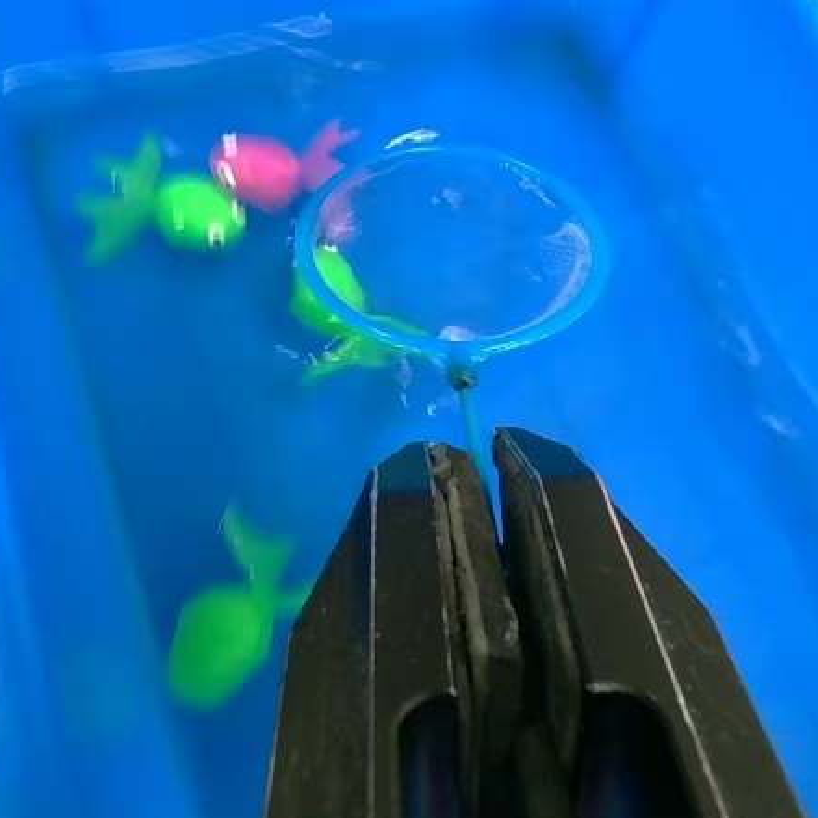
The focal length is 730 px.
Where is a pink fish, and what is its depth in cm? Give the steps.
Location: (266, 167)
Endpoints: (217, 178), (339, 161)
Size in pixels = √((339 - 217)² + (178 - 161)²) = 123 px
Actual size ≈ 3.3 cm
Depth = focal length · actual size / size in pixels = 730 · 3.3 / 123 = 19.6 cm
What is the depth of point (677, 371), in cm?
19.1
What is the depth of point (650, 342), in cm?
19.4
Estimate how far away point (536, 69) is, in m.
0.220
